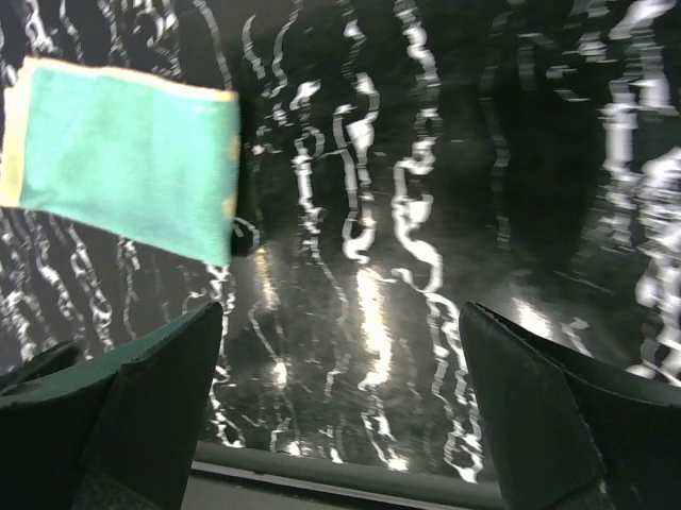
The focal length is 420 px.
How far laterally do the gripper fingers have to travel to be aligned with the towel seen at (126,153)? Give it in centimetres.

Left 16.8 centimetres.

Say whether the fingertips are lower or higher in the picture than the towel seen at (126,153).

Lower.

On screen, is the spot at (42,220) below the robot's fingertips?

No.

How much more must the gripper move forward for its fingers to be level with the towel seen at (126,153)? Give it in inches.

7.5 inches.

